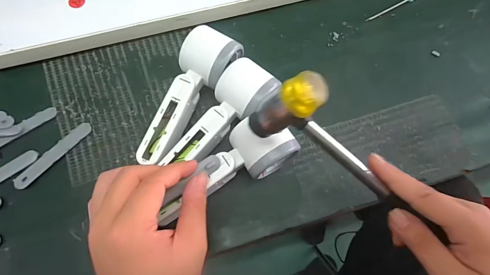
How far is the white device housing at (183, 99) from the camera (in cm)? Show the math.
Edge pixels: (229, 36), (136, 159)
Actual span ≈ 16.9 cm
Apparent span = √((229 - 136)² + (159 - 36)²) = 154 px
Focal length ≈ 300 px
Depth = focal length · actual span / apparent span = 300 · 16.9 / 154 = 32.9 cm
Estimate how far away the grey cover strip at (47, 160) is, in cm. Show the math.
Edge pixels: (14, 187), (89, 123)
Actual span ≈ 10.9 cm
Apparent span = √((89 - 14)² + (187 - 123)²) = 99 px
Depth = focal length · actual span / apparent span = 300 · 10.9 / 99 = 33.0 cm
